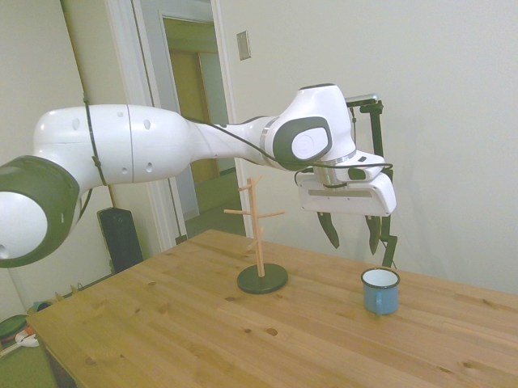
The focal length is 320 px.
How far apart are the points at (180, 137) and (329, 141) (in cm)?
24.3
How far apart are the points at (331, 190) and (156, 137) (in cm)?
35.8
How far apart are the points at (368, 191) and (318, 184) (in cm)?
10.2
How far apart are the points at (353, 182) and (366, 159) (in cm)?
4.6
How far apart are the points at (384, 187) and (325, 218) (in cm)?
16.2
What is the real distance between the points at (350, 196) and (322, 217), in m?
0.098
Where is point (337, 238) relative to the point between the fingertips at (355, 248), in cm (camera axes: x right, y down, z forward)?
-3.2, -1.9, 2.4
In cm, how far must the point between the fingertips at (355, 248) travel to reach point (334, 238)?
4.8
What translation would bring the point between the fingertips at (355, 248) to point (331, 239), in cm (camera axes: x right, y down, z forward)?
-4.7, -1.6, 1.8
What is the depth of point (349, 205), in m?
0.615
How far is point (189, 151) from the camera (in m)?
0.463
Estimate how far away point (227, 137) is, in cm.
58.1
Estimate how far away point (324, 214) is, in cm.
67.5
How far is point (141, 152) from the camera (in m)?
0.401
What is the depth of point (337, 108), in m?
0.539
